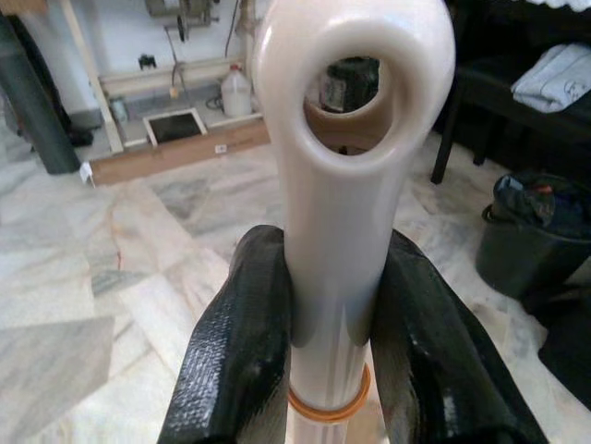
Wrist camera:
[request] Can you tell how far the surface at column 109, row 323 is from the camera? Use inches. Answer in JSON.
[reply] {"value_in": 38.7}
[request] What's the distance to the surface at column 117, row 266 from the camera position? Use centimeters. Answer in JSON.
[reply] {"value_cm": 113.2}
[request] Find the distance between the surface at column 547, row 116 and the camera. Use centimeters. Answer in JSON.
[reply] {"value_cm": 100.2}
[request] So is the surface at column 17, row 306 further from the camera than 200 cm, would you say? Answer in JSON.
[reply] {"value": false}
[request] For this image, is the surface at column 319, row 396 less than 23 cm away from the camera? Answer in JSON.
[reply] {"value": true}
